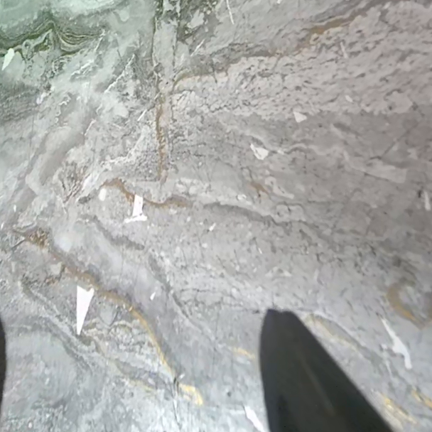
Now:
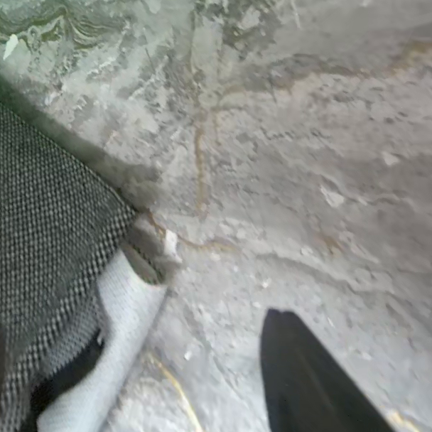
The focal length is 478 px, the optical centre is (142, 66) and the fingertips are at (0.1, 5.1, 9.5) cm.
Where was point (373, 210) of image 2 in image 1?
[289, 157]
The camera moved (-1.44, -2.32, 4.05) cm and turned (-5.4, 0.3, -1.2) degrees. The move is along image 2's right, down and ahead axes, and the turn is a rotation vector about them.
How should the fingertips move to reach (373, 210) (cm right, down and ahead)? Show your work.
In image 1: (289, 157)
Lens distortion: small
Without the rotation = (289, 157) rotated by (5.4, -0.3, 1.2) degrees = (283, 114)
Disparity in y = 114 - 210 = -96 px
Pixels from centre = 114 - 66 = 48 px
Depth = (focal length * move down - pixels from centre * move ahead) / disparity = (478 * (-2.32) - 48 * 4.05) / (-96) = (-1108.96 - 194.4) / (-96) = -1303.36 / (-96) = 13.6 cm
Right of the camera: about 6.5 cm
Down from the camera: about 3.8 cm
Offset = (right, down, depth) - fingertips = (6.5, 3.8, 13.6) - (0.1, 5.1, 9.5) = (6.4, -1.3, 4.1) cm
Would the fingertips close on that exact spot? no
